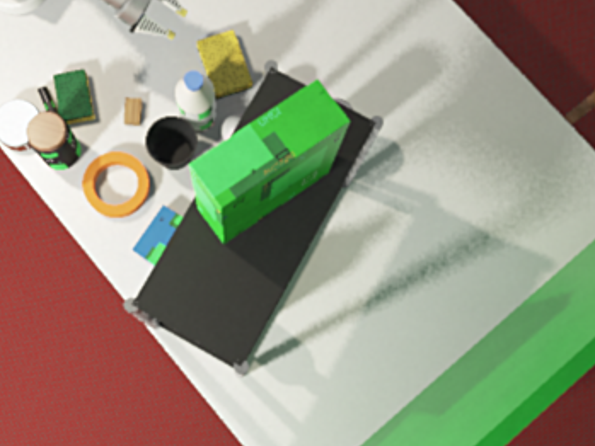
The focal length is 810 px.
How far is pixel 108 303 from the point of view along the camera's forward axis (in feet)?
7.240

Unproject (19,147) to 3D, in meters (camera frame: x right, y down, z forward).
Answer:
(-0.474, -0.129, 1.361)

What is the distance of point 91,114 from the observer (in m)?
1.383

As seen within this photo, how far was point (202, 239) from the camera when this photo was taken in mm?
1052

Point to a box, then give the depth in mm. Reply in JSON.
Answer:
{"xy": [268, 160], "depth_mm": 858}

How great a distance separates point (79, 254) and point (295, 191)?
1.333 meters

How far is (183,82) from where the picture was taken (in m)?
1.283

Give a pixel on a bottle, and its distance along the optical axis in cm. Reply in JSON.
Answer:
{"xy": [196, 101], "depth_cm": 128.8}

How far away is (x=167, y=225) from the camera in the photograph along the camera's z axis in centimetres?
135.2

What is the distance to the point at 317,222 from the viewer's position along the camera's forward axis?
106.8 cm

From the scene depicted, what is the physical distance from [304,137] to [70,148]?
0.595 metres

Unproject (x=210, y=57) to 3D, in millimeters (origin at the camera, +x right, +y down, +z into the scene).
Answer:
(-153, -291, 1422)

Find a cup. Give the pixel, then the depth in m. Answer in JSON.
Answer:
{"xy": [171, 142], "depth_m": 1.407}

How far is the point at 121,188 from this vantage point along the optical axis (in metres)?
1.388

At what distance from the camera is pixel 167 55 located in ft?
4.733
